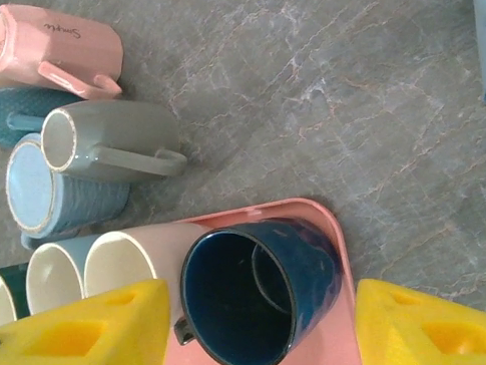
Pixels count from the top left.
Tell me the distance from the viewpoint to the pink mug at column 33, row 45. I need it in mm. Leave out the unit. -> 358
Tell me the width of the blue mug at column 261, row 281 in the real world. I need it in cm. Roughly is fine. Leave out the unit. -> 9
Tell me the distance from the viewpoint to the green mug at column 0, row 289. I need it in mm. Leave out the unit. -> 350
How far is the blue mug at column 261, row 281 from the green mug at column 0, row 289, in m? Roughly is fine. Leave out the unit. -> 0.24
